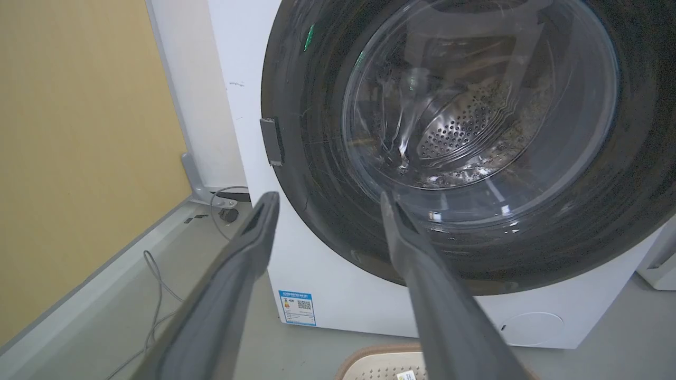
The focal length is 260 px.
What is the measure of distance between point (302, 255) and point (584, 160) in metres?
0.429

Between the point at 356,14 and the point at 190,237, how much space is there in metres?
0.945

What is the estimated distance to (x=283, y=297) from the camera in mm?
529

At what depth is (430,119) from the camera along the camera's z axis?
0.360 metres

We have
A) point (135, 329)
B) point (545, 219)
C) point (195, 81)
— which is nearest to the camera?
point (545, 219)

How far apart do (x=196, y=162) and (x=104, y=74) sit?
442mm

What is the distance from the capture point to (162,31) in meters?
0.816

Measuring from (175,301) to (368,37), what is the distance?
78.7 cm

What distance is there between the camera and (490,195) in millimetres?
377

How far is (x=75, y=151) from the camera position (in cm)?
62.9

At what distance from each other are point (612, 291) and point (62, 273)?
3.864 feet

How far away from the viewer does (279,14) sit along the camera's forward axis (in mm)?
260

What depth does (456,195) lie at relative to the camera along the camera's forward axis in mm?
394

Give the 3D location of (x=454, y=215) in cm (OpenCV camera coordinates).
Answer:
(18.2, 4.8, 39.1)

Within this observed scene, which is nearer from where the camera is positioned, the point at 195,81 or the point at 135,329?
the point at 135,329

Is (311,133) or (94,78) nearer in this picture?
(311,133)

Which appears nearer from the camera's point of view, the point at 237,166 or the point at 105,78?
the point at 105,78

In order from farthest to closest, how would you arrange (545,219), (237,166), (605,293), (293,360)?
(237,166) → (293,360) → (605,293) → (545,219)

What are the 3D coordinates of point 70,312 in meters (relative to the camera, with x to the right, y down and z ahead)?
(-0.704, 0.344, 0.647)

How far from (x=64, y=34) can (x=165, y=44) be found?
300mm

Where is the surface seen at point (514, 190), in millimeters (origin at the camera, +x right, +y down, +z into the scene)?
(258, 10, 364)

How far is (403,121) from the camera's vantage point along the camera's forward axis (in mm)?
364

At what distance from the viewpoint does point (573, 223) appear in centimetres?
31.6
